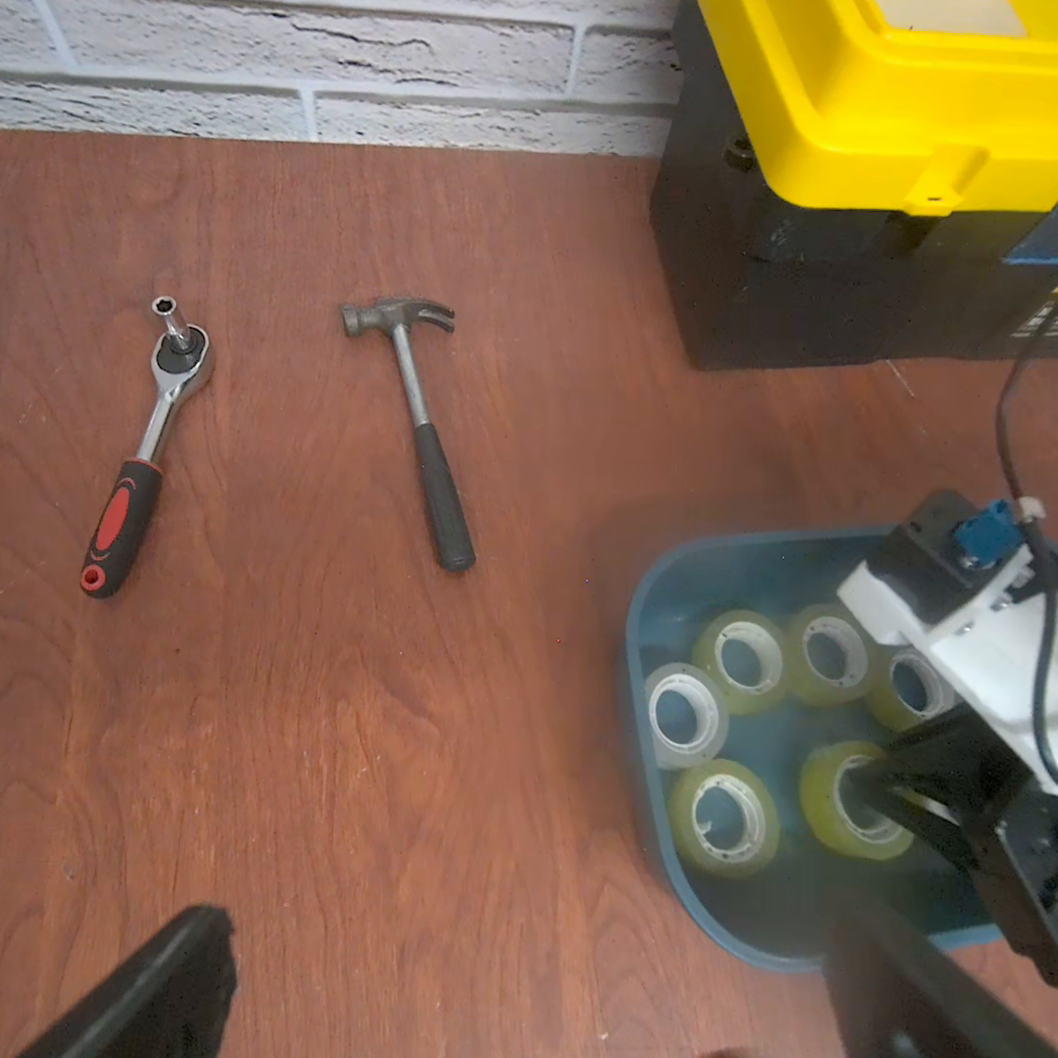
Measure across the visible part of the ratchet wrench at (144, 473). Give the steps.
Real span ≈ 14.4 cm
Edge pixels: (112, 594), (185, 322)
Span in the image = √((185 − 112)² + (594 − 322)²) = 282 px
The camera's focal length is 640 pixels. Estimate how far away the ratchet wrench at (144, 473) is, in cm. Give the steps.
Distance from the camera = focal length × real span ÷ span in the image = 640 × 14.4 ÷ 282 = 32.7 cm
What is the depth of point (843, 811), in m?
0.302
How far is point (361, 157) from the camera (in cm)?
44.8
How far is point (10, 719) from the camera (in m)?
0.290
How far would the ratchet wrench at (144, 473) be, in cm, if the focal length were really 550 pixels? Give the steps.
Distance from the camera = focal length × real span ÷ span in the image = 550 × 14.4 ÷ 282 = 28.1 cm
